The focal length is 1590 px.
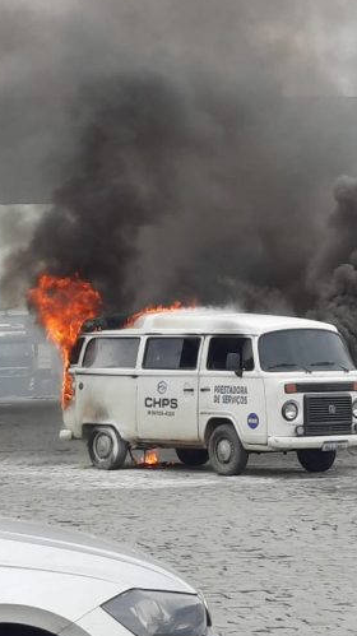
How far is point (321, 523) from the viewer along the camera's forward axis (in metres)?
15.1

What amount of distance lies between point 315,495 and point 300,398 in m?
2.54

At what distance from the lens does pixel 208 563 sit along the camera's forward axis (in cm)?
1202

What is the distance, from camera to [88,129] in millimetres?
40105

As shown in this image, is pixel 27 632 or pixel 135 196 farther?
pixel 135 196

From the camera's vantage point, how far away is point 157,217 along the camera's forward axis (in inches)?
1610

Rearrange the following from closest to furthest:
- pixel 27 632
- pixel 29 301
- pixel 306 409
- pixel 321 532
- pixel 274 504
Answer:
pixel 27 632 < pixel 321 532 < pixel 274 504 < pixel 306 409 < pixel 29 301

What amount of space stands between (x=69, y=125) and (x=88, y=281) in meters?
4.01

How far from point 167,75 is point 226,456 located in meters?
20.7

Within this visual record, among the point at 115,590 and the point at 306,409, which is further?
the point at 306,409

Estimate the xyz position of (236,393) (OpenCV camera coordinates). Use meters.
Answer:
(0.76, 0.99, 20.80)

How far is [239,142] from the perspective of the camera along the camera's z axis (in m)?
41.1

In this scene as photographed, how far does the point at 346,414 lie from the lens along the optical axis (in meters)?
20.9

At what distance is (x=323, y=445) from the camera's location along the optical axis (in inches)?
811

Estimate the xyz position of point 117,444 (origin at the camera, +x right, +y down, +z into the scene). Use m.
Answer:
(-0.85, 1.76, 22.17)

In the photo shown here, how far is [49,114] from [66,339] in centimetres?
608

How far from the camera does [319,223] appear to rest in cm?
4123

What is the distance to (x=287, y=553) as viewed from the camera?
12.7 metres

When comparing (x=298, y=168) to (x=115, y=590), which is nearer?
(x=115, y=590)

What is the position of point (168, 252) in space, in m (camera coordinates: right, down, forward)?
(-0.25, -1.69, 41.47)

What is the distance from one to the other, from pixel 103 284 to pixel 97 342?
1674 centimetres

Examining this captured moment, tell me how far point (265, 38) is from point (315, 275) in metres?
6.02

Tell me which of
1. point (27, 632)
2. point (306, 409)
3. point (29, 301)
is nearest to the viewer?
point (27, 632)
